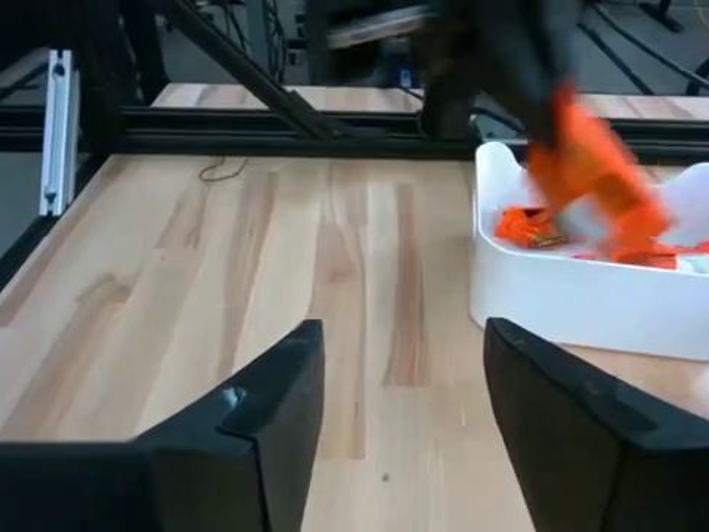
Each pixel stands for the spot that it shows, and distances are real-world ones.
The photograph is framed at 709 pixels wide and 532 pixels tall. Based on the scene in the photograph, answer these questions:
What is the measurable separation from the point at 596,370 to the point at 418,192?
0.397 metres

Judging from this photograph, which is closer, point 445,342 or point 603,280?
point 603,280

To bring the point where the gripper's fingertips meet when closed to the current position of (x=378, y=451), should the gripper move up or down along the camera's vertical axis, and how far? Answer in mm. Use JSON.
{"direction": "down", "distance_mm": 87}

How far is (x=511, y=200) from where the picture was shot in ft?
1.279

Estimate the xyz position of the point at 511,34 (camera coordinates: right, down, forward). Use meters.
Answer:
(0.070, -0.103, 0.211)

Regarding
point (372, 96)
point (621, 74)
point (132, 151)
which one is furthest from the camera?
point (621, 74)

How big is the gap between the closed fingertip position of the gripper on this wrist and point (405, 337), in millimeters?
228

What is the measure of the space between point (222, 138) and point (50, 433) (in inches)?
13.00

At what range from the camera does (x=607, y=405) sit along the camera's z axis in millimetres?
68

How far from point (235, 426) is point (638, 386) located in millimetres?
318

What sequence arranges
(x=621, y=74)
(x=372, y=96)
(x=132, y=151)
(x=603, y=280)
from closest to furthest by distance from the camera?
(x=603, y=280), (x=132, y=151), (x=372, y=96), (x=621, y=74)

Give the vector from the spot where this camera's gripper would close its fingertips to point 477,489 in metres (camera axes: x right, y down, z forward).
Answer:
(0.052, 0.102, 0.147)

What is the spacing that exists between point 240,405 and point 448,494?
0.224m

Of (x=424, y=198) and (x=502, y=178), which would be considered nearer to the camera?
(x=502, y=178)

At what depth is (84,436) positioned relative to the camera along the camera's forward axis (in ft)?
0.920

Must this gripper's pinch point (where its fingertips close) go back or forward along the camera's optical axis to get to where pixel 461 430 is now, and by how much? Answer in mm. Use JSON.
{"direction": "forward", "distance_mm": 173}

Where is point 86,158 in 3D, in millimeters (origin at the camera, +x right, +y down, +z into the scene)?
(-274, -110, 500)

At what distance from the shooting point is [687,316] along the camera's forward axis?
287mm

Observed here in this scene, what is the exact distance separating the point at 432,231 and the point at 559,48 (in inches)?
8.75

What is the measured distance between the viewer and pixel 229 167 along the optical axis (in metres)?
0.502

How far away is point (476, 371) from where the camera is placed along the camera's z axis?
0.313 metres

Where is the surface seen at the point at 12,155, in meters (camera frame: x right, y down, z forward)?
(-0.365, -0.118, 0.522)

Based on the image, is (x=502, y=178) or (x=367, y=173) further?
(x=367, y=173)

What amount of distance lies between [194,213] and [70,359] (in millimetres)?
168

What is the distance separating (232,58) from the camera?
17.47 inches

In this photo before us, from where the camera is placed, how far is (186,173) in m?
0.495

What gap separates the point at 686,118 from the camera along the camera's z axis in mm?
583
